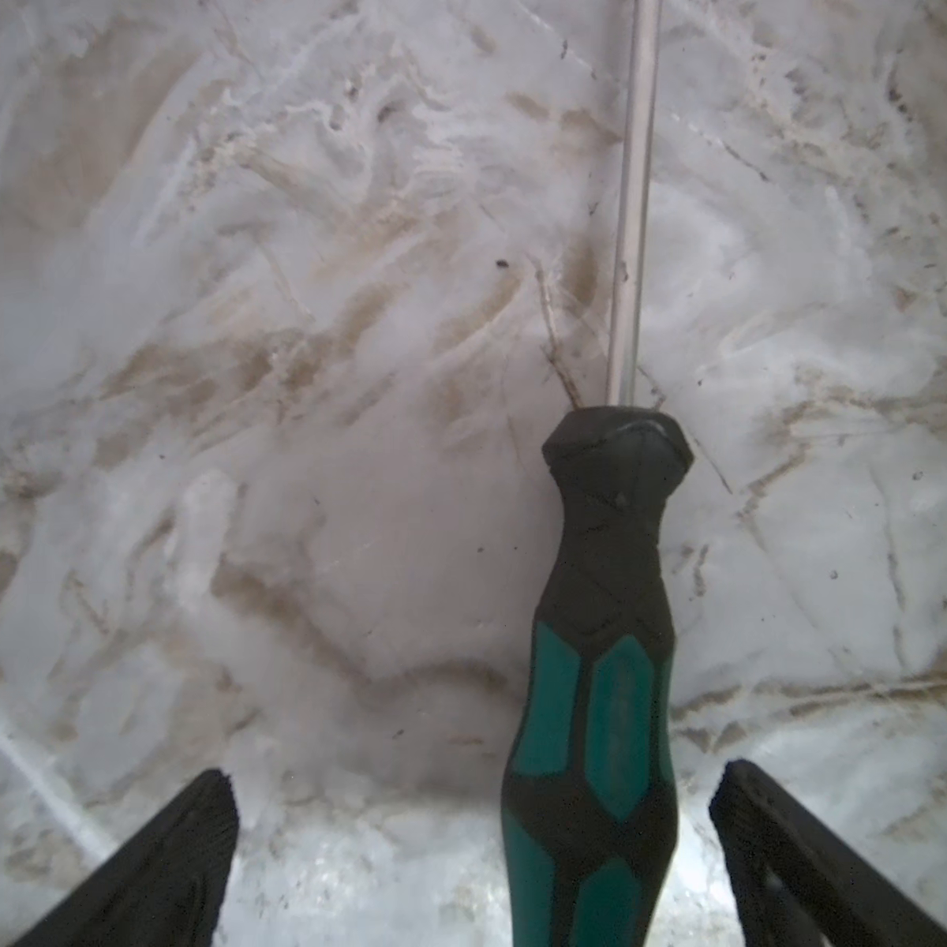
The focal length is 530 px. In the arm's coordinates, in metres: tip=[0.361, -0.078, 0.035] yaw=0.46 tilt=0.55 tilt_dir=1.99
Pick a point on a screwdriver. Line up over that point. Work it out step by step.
Screwdriver: pixel (586, 794)
Going straight down, the gripper lands at: (475, 732)
Offset right in the picture ≈ 0.017 m
Offset up in the picture ≈ 0.001 m
Picture right, in the arm's axes = (cos(yaw), sin(yaw)) = (cos(0.46), sin(0.46)) = (0.896, 0.444)
Picture up, in the arm's axes = (-sin(yaw), cos(yaw)) = (-0.444, 0.896)
Move = offset right · picture right + offset up · picture up = 0.017 · (0.896, 0.444) + 0.001 · (-0.444, 0.896) = (0.015, 0.008) m
New position = tip + move = (0.361, -0.078) + (0.015, 0.008) = (0.376, -0.070) m
Distance to move = √(0.015² + 0.008²) = 0.017 m
Lined up before moving (within 0.02 m)? 0.017 < 0.02, so yes
